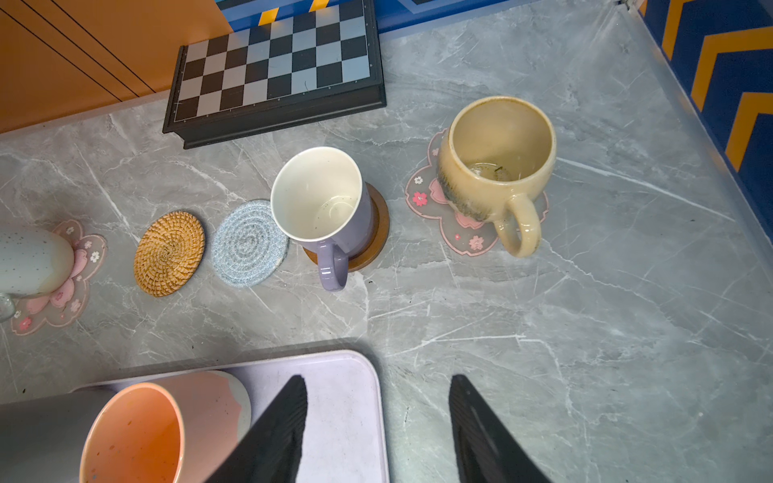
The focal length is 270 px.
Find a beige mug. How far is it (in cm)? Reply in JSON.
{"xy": [497, 167], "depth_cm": 30.8}
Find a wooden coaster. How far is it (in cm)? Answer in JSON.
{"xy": [379, 221], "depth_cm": 31.3}
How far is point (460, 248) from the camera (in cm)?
29.7
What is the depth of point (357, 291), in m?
0.305
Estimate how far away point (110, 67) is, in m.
0.456
